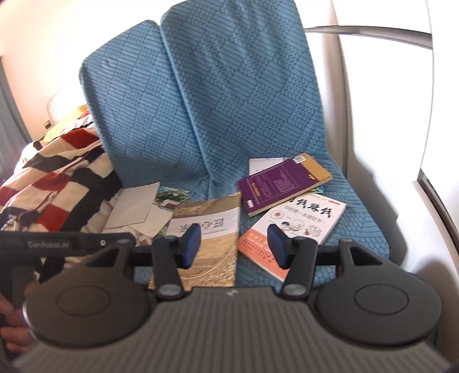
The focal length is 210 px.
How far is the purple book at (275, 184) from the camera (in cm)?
52.6
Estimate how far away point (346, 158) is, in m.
0.657
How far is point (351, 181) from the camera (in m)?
0.660
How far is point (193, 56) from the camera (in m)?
0.466
